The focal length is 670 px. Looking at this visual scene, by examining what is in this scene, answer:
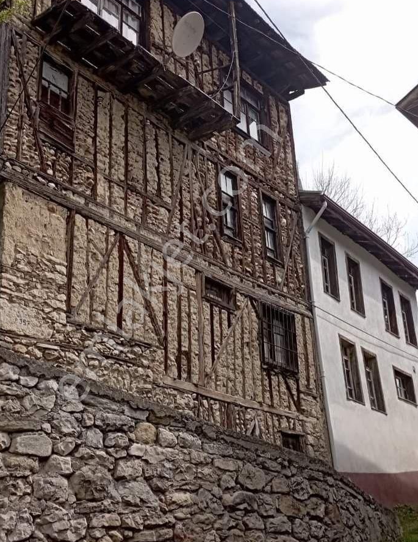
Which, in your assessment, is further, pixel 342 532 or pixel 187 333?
pixel 187 333

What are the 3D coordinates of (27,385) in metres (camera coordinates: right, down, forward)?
(-1.53, 0.97, 5.54)

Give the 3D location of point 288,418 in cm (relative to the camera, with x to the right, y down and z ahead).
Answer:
(154, 286, 1295)

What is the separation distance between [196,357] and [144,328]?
51.6 inches

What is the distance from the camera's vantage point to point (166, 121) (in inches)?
484

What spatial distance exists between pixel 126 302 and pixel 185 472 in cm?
389

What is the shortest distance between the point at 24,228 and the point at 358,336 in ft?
32.3

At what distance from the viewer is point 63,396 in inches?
229

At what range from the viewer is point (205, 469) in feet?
23.1

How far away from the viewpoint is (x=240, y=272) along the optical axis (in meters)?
13.1

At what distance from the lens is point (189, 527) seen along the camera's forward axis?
6593mm

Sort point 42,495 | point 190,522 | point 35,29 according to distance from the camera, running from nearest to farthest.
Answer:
point 42,495, point 190,522, point 35,29

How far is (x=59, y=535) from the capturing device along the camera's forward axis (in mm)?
5385

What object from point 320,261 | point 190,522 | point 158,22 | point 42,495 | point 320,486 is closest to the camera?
point 42,495

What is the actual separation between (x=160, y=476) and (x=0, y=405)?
1941mm

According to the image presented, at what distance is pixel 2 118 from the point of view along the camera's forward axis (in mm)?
9233

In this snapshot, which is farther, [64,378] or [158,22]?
[158,22]

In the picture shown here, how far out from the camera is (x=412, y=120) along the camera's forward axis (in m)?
12.1

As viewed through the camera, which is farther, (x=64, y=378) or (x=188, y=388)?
(x=188, y=388)

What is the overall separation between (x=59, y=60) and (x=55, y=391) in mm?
6543

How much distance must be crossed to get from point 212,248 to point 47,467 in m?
7.51

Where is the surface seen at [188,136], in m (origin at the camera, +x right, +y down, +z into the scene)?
(-0.39, -2.57, 12.74)

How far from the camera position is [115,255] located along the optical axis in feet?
33.7
